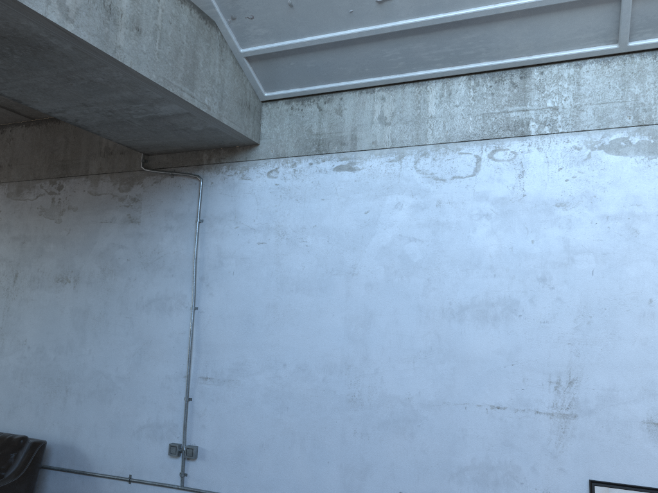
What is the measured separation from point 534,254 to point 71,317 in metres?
3.85

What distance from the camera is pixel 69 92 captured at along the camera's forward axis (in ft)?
11.6

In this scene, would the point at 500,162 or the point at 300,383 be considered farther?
the point at 300,383

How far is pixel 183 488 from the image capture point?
4.29 metres

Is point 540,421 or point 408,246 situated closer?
point 540,421

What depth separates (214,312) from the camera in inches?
174

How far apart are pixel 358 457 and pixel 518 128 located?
7.95ft

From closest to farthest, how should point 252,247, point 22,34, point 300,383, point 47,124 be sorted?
point 22,34 → point 300,383 → point 252,247 → point 47,124

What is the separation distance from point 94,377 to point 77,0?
123 inches

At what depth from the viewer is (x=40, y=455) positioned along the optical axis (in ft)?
15.2

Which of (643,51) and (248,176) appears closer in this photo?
(643,51)

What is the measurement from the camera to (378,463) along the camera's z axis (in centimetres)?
378

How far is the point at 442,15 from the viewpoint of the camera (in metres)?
3.54

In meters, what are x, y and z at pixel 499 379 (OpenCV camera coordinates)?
(1.06, 0.83, 3.55)

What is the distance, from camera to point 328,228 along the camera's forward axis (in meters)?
4.14

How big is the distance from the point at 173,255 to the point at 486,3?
2.95 meters

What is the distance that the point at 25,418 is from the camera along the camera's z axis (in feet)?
16.5

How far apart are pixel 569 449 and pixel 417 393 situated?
0.94 m

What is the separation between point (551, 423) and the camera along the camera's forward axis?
341 cm

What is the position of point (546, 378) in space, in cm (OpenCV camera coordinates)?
(132, 80, 345)

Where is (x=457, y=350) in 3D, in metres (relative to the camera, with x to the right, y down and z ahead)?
(0.83, 0.67, 3.67)

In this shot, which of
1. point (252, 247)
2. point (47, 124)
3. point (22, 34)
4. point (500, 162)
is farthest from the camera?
point (47, 124)

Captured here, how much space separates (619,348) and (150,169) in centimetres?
377
